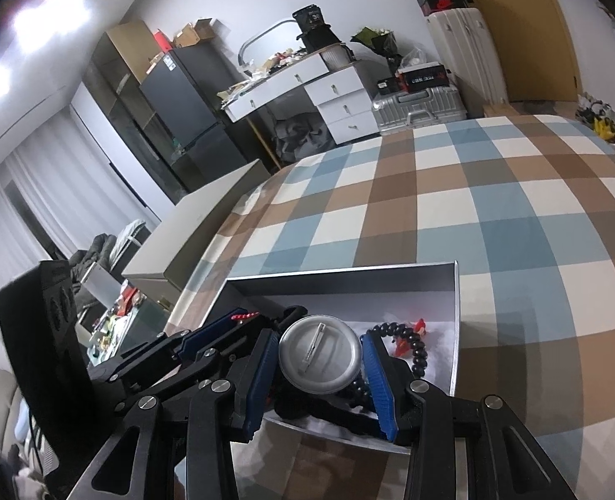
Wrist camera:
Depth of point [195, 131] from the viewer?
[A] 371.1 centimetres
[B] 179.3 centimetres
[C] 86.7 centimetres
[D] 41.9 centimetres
[B] 179.3 centimetres
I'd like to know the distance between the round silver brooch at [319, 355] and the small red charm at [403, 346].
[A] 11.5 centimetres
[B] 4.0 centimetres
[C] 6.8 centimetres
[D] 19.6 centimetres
[C] 6.8 centimetres
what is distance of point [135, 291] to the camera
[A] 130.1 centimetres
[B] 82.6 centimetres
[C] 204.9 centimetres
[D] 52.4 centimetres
[B] 82.6 centimetres
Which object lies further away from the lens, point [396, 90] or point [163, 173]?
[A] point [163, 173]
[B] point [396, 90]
[A] point [163, 173]
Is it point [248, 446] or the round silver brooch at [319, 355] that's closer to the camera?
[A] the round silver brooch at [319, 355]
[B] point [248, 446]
[A] the round silver brooch at [319, 355]
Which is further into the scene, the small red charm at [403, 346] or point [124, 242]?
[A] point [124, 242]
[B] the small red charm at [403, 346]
[A] point [124, 242]
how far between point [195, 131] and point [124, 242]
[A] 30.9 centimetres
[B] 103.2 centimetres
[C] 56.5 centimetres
[B] 103.2 centimetres
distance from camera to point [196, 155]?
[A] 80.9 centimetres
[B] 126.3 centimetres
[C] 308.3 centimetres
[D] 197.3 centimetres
[D] 197.3 centimetres
